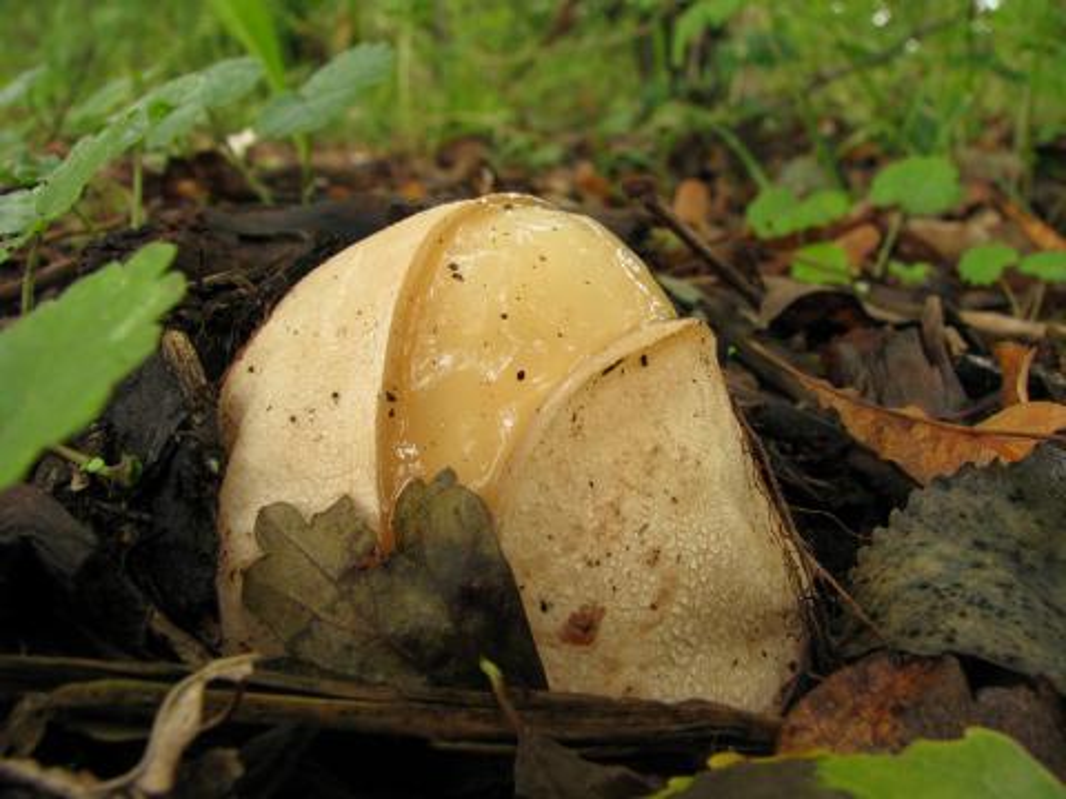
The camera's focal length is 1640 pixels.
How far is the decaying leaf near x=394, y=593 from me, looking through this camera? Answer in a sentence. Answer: It's 13.2 cm away.
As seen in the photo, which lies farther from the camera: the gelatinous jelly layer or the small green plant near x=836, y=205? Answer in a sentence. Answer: The small green plant is farther.
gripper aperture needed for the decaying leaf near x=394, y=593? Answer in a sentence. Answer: I'd say 2.2 cm.
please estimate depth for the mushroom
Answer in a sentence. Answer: The camera is 13.5 cm from the mushroom.
